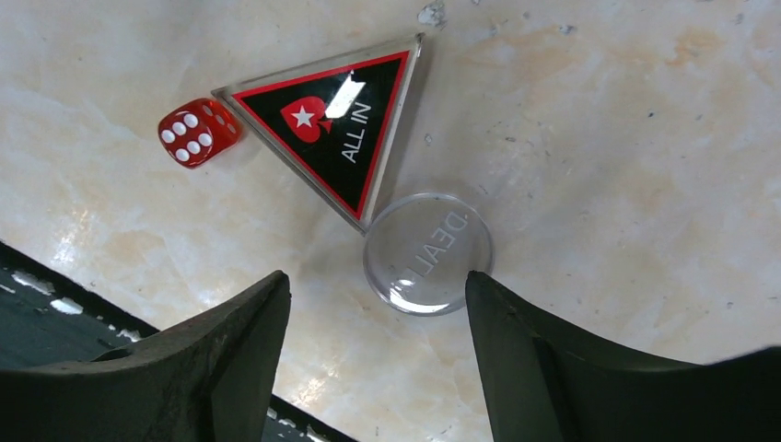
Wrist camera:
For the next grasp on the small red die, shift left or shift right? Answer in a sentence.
For alignment with the small red die, the direction of travel is left.
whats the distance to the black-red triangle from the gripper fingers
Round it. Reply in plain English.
Straight-line range from the fingertips to the black-red triangle: 5 cm.
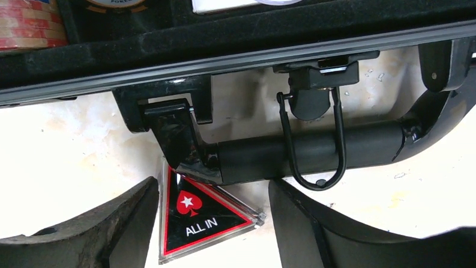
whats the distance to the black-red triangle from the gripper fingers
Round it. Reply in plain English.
Straight-line range from the fingertips to the black-red triangle: 2 cm.
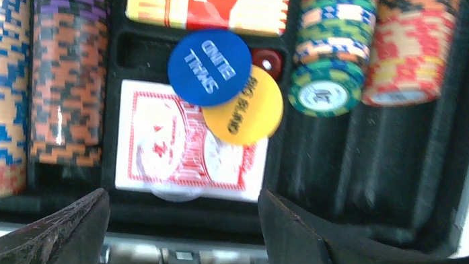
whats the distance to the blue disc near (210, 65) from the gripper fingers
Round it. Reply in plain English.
Straight-line range from the fingertips to the blue disc near (210, 65): 7 cm.
